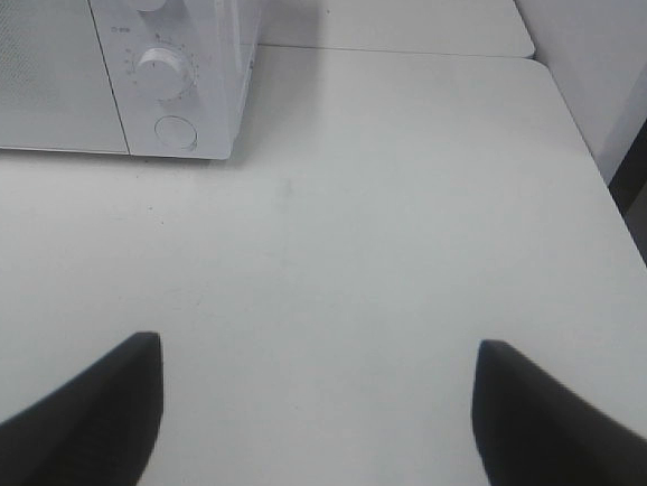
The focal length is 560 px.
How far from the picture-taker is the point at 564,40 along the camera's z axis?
61.3 centimetres

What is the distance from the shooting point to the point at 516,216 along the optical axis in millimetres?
485

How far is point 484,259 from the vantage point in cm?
45.2

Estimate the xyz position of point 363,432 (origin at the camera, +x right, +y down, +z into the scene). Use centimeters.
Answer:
(2.5, 11.9, 35.7)

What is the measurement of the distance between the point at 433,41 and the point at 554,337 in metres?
0.41

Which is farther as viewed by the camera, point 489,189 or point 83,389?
point 489,189

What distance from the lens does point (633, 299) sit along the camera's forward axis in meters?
0.43

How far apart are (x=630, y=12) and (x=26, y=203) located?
0.55m

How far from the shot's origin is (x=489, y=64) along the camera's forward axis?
2.115 ft

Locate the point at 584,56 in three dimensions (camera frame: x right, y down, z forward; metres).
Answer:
(0.267, -0.191, 0.571)

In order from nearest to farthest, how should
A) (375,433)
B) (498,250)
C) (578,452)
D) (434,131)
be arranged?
1. (578,452)
2. (375,433)
3. (498,250)
4. (434,131)

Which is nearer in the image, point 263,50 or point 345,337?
point 345,337

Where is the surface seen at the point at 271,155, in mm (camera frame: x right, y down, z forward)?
(-50, -84, 532)

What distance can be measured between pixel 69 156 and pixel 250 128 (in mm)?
169

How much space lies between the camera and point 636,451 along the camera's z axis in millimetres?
80

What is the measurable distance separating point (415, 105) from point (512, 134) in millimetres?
103

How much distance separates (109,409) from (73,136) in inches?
17.57

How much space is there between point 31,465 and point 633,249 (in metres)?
0.49

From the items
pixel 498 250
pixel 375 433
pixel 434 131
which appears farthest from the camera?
pixel 434 131

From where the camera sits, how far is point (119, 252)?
44.8 cm

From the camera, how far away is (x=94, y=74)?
0.44m

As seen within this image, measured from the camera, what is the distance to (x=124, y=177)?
1.657 feet

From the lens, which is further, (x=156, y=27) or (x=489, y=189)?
(x=489, y=189)
